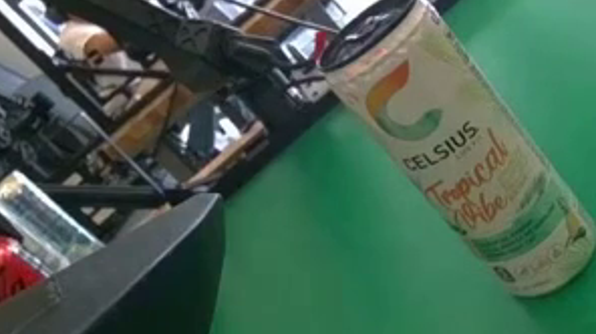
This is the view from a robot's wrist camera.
Prompt: Check which of the point at (35, 290) and the point at (427, 65) is farther from the camera.
Response: the point at (427, 65)

Prompt: how far the point at (331, 194) from the point at (236, 67)
Measure in centimeters.
Response: 21.4 cm

Prompt: Looking at this photo, what's the depth of the point at (105, 93) (centimeters)?
Response: 198.3 cm

Prompt: Looking at this photo, what's the depth of the point at (236, 67) (centimeters)?
Response: 73.0 cm

Prompt: Judge whether the point at (226, 332) lies more than 40 cm away from the camera.
Response: yep

Prompt: Estimate the distance between the camera and the point at (331, 194). Measure in centimeters.
Response: 59.6 cm

Prompt: Checking: how far is the point at (427, 65) from the point at (105, 93) (centimeters)?
Response: 183.3 cm

